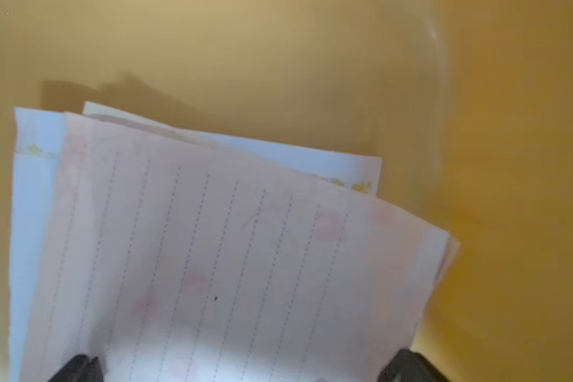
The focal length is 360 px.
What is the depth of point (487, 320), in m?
0.100
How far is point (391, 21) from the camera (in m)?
0.105
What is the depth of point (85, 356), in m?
0.087
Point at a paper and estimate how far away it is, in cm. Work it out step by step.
Location: (241, 281)
Edges: (36, 289), (382, 366)
Apparent span = √((382 − 36)² + (366 − 289)²) = 354 px
Real span ≈ 10.2 cm
Depth = focal length × real span / apparent span = 360 × 10.2 / 354 = 10.4 cm
